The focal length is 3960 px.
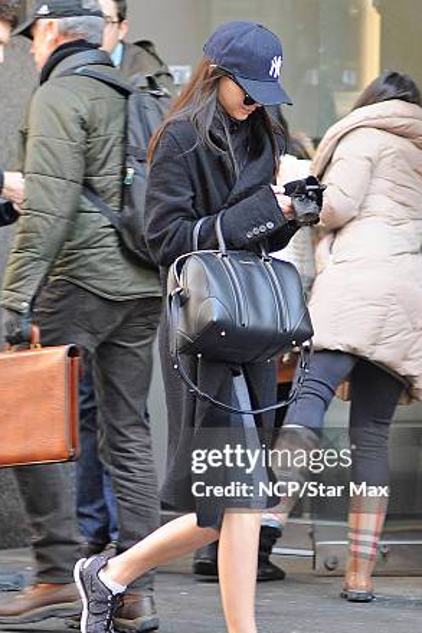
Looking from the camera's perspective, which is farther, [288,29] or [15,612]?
[288,29]

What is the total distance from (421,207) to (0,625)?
9.45 feet

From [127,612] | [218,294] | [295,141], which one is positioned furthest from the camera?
[295,141]

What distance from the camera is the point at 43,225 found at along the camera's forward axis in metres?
12.9

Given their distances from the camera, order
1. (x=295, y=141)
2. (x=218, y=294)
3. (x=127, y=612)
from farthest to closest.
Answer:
(x=295, y=141) → (x=127, y=612) → (x=218, y=294)

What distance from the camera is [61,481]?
43.2 ft

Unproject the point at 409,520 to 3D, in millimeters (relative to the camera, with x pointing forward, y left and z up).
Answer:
(16710, -840, -861)

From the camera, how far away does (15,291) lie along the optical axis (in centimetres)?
1282

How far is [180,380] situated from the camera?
450 inches

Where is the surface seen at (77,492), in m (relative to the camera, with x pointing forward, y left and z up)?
(16.44, 0.56, -0.73)

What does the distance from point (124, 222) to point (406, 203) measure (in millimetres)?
1984

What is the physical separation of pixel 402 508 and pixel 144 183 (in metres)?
3.80

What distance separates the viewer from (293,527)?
58.1 ft

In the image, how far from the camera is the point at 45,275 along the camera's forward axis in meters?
12.9

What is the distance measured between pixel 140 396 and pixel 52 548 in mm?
653

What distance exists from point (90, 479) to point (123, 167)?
3.10 m

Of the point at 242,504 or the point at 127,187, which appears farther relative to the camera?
the point at 127,187

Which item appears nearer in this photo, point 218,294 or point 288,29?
point 218,294

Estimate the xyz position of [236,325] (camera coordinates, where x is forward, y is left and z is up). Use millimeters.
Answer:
(10618, -70, -25)

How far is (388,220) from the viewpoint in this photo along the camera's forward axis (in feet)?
49.0

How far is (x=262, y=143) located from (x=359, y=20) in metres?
6.88

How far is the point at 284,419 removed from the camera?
14965mm

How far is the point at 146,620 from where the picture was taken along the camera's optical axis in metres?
12.9
